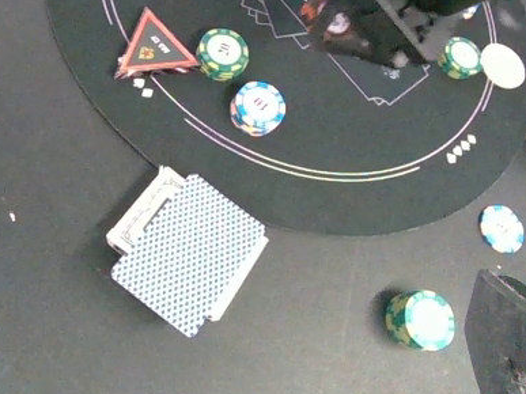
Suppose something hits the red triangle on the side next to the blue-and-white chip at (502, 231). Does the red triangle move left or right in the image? Left
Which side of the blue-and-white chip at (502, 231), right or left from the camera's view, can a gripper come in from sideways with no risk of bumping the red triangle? Right
